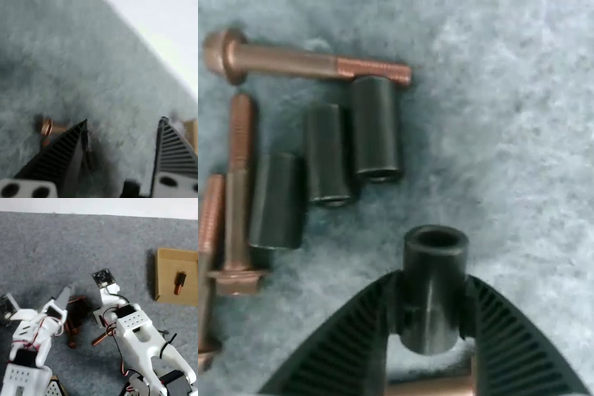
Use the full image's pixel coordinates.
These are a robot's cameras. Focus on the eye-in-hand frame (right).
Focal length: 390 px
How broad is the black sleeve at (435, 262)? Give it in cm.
2.0 cm
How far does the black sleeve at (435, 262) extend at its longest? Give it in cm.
3.8 cm
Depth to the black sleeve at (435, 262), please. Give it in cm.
11.0 cm
